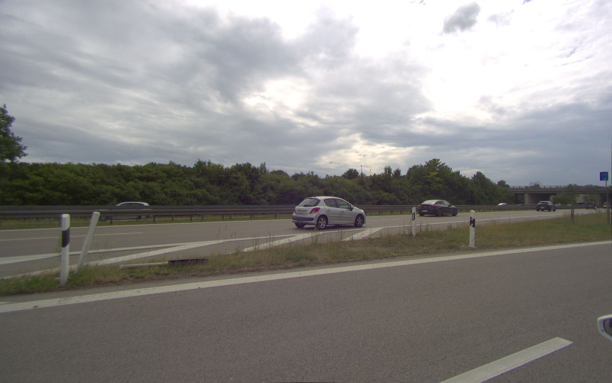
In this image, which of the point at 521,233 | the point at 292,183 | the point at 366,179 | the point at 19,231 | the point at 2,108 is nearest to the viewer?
the point at 19,231

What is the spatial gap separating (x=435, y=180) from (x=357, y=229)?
71072mm

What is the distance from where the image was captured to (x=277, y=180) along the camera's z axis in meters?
52.0

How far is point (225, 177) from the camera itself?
4401cm

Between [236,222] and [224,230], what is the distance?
14.0 feet

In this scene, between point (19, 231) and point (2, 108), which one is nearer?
point (19, 231)

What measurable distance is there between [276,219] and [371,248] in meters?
5.30

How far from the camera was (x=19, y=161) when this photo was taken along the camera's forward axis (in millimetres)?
31553

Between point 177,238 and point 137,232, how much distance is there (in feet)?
8.20

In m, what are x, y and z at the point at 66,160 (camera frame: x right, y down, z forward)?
(-24.98, -3.29, 32.44)

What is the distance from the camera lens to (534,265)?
6791 millimetres

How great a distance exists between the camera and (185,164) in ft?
136

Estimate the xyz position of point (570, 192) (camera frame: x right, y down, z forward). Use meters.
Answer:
(18.74, -0.10, 22.45)

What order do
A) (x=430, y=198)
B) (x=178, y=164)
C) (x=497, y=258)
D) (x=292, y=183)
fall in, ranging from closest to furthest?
1. (x=497, y=258)
2. (x=178, y=164)
3. (x=292, y=183)
4. (x=430, y=198)

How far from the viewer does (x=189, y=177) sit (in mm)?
38982

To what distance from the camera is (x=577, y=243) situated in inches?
392

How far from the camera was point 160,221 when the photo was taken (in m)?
16.1

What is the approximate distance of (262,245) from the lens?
8.48 metres

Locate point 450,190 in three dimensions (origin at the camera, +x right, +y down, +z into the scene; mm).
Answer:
(35871, -779, 79016)

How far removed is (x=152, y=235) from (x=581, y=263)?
12.0 metres

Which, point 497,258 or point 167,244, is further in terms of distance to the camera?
point 167,244

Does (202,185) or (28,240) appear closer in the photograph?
(28,240)

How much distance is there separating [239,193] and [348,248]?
113 ft
